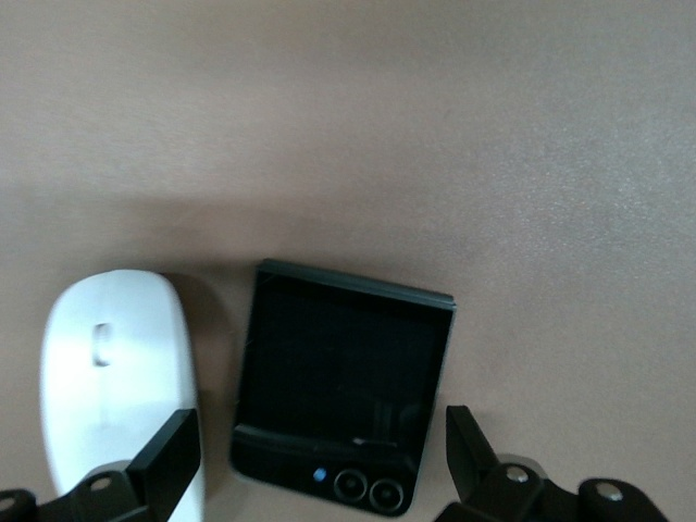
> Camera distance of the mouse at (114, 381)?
Roughly 14.9 centimetres.
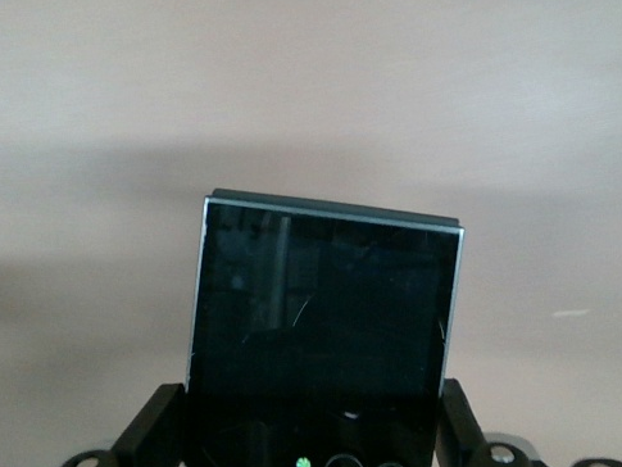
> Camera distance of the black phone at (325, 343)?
Roughly 13.6 centimetres.
